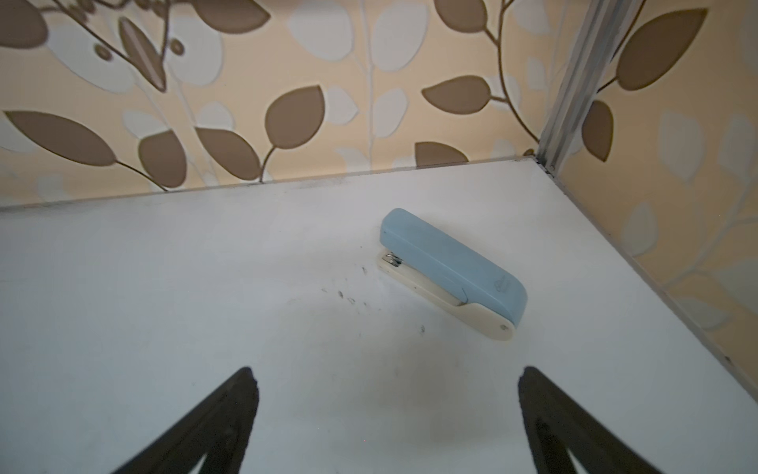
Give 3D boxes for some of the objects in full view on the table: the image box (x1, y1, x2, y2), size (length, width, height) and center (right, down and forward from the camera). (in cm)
1. blue stapler: [378, 209, 527, 340], [14.2, 3.6, 6.3], [6.3, 3.4, 25.5] cm

